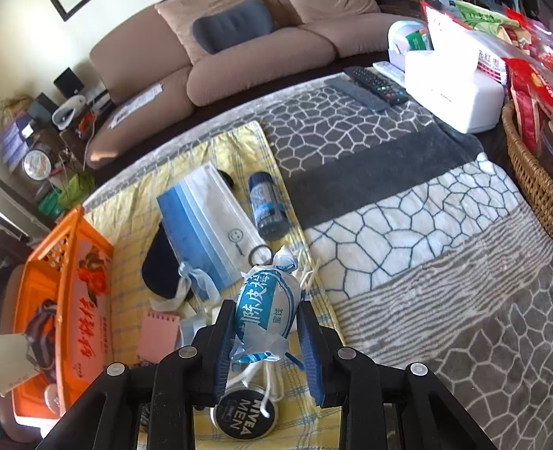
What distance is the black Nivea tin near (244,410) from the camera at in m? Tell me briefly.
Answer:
It's 0.160 metres away.
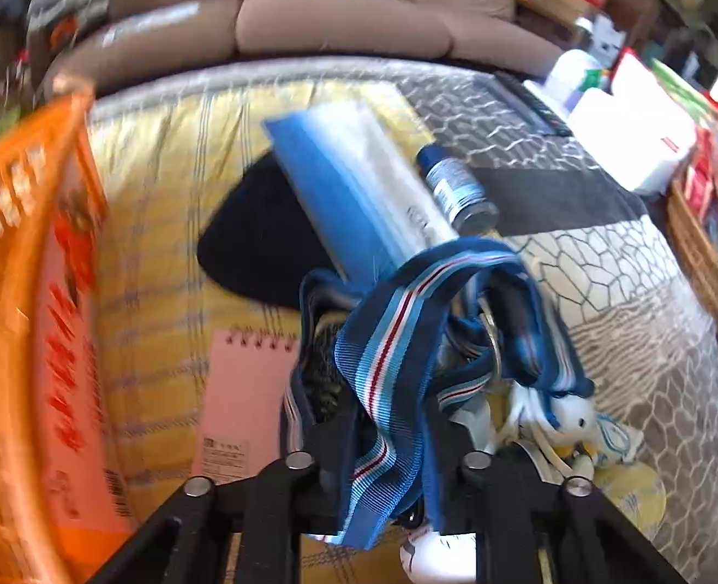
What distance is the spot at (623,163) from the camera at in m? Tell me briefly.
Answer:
It's 0.353 metres away.
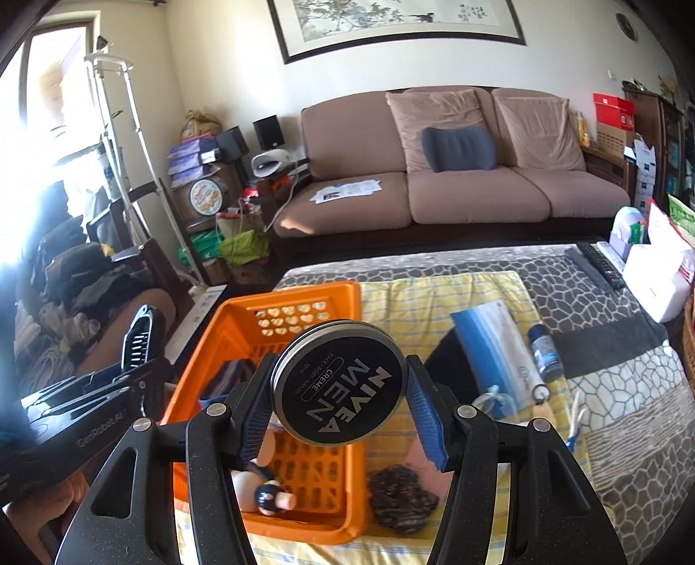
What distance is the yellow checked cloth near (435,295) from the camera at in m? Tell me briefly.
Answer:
It's 0.481 metres away.
